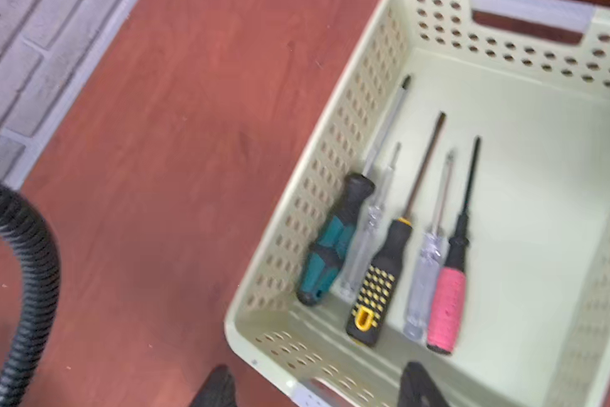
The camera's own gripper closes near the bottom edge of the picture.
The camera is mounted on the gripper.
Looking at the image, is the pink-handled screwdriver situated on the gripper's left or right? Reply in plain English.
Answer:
From what I can see, right.
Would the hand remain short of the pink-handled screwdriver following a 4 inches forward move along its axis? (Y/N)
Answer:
Y
